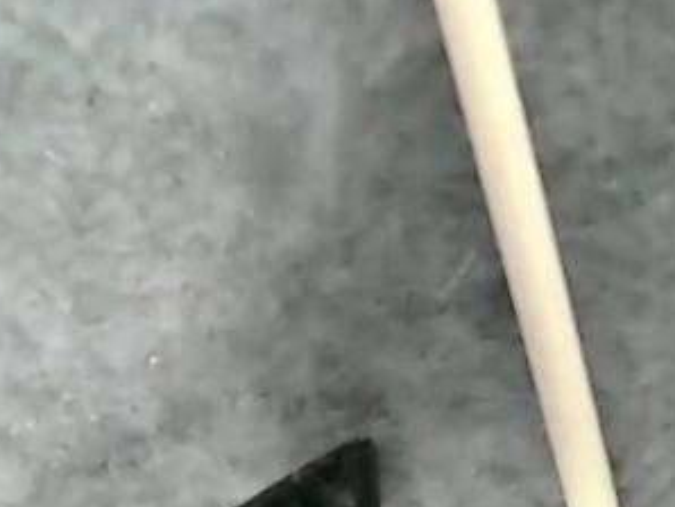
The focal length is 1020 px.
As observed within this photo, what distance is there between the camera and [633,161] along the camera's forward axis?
0.336 feet

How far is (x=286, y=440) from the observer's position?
11.7 cm

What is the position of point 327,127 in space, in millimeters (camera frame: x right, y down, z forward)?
(-1, -13, 106)

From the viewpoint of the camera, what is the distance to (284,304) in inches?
4.44

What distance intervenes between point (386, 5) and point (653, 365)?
0.155 feet

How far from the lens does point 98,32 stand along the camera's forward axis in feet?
0.36

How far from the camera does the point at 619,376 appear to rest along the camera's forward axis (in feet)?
0.36

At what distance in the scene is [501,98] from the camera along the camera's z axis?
100 mm

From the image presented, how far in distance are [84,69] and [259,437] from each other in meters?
0.04

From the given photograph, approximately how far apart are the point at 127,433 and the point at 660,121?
6.9 centimetres

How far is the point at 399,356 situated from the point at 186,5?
0.04m

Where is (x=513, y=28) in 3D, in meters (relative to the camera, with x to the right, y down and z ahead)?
(0.017, -0.022, 0.100)

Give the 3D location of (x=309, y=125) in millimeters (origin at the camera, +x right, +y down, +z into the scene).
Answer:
(-3, -13, 107)

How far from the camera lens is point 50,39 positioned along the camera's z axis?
109 mm

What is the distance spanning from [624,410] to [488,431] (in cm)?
1.5

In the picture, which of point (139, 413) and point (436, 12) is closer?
point (436, 12)

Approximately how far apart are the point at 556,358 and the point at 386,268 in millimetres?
21

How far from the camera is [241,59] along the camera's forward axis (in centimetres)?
10.6

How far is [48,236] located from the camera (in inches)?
4.57
